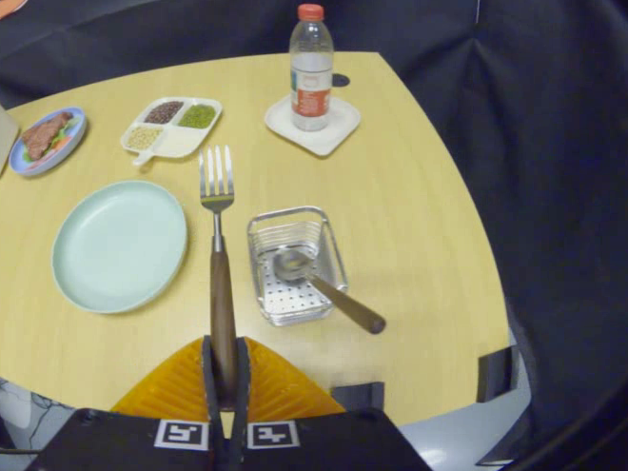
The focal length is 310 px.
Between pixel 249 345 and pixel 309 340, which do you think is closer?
pixel 249 345

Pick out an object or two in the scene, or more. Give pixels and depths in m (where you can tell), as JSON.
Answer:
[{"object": "pale wooden table", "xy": [401, 169], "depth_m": 0.431}, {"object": "red cap", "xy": [311, 13], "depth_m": 0.279}, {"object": "steel fork", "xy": [217, 236]}, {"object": "white square coaster", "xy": [312, 125], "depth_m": 0.445}, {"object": "wooden-handled steel spoon", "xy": [324, 288]}, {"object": "rectangular wire cutlery holder", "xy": [279, 300]}]

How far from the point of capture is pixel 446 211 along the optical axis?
0.397m

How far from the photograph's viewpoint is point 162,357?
0.280 m

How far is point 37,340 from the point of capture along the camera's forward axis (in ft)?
0.833

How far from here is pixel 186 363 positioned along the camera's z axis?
0.108 meters

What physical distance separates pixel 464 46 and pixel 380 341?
94.9 cm

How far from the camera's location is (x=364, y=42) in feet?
2.300

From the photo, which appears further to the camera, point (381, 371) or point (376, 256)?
point (376, 256)

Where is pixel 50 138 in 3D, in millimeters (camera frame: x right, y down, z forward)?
(-514, -216, 413)

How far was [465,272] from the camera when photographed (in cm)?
35.1

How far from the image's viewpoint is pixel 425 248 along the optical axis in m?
0.367

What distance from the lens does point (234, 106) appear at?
0.500 m

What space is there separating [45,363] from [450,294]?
50.8 cm

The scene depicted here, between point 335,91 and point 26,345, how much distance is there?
0.707m

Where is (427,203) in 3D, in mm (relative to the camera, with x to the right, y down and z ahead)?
(160, -46, 403)

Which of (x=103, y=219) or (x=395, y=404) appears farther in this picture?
(x=103, y=219)

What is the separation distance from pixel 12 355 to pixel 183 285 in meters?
0.295
